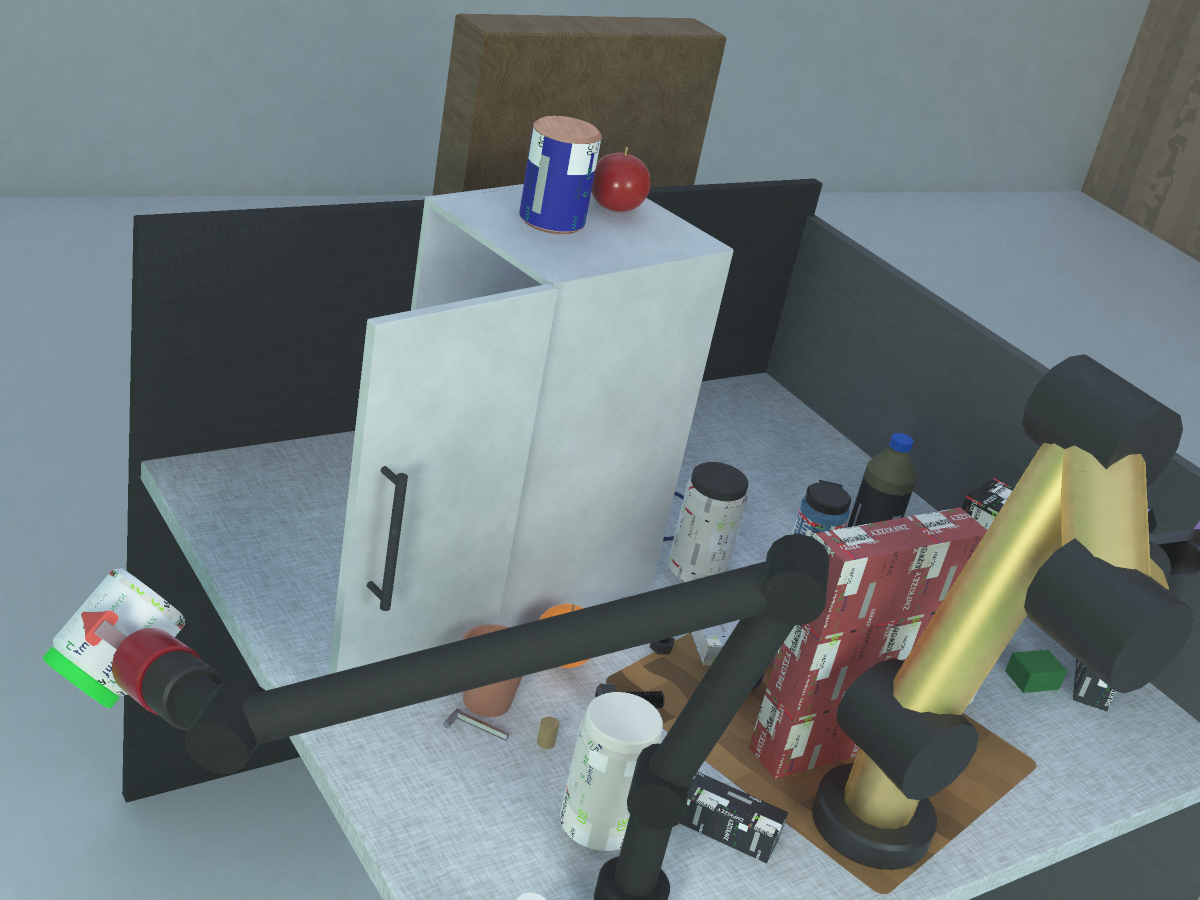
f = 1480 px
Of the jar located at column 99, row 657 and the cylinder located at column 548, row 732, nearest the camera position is the jar.
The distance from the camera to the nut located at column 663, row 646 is 1.77 m.
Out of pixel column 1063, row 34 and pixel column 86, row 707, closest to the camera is pixel column 86, row 707.
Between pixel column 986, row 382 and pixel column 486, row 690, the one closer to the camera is pixel column 486, row 690.
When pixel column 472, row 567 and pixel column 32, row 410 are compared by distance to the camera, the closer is pixel column 472, row 567.
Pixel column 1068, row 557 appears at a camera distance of 1.32 m.
